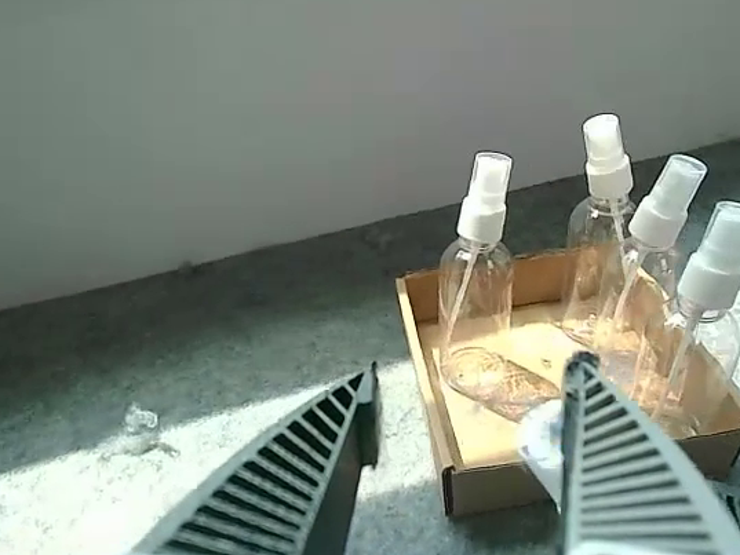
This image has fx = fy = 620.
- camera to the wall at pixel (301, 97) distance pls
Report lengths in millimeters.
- The depth is 458 mm.
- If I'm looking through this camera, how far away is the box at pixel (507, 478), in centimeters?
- About 29.2 cm from the camera.
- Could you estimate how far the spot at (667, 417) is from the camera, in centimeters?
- Around 32.6 cm.
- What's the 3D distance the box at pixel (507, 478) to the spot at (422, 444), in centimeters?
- The distance is about 6.7 cm.
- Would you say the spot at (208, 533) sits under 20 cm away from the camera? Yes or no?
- yes
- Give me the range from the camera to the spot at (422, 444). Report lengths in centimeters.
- It's about 34.9 cm away.
